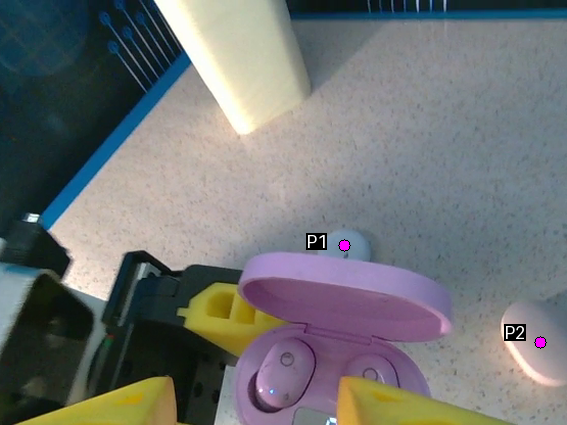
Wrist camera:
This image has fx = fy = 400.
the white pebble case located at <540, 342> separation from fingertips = 26 centimeters.
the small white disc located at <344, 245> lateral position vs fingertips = Right: 9 centimeters.
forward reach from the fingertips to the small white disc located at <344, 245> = 27 centimeters.
